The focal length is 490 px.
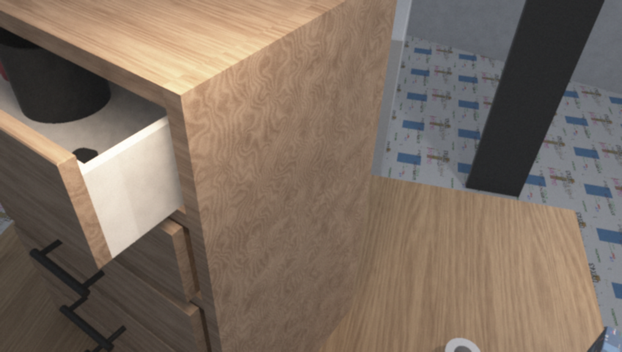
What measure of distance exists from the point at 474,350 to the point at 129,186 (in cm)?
69.4

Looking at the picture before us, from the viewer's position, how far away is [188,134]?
33.1cm

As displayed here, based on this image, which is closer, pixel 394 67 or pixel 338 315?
pixel 338 315

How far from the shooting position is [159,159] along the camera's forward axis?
358 mm

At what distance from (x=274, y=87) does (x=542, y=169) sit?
103.58 inches

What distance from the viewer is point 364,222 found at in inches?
42.08

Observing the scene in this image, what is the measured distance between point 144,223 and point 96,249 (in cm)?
4.3

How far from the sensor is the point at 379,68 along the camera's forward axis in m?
0.558

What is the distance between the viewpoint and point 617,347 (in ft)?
2.506

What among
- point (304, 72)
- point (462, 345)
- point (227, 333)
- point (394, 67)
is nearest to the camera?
point (304, 72)

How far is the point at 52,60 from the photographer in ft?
1.429

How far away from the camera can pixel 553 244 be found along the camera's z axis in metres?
1.041

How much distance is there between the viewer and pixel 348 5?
1.444 feet

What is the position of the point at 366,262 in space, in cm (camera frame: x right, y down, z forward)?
(11.1, 17.4, 98.6)

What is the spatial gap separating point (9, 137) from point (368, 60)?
1.131 feet

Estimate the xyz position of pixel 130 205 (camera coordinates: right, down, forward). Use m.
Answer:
(-0.129, 0.021, 0.353)

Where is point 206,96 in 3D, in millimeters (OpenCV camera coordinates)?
(-70, -53, 330)

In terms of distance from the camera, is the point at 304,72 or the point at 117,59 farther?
the point at 304,72

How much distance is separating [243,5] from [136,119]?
0.525ft

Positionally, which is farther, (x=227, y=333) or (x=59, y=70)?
(x=227, y=333)

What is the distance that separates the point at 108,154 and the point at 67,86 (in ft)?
0.581

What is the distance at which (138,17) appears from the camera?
0.393 metres

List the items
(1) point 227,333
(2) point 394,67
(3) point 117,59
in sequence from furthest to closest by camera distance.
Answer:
(2) point 394,67
(1) point 227,333
(3) point 117,59
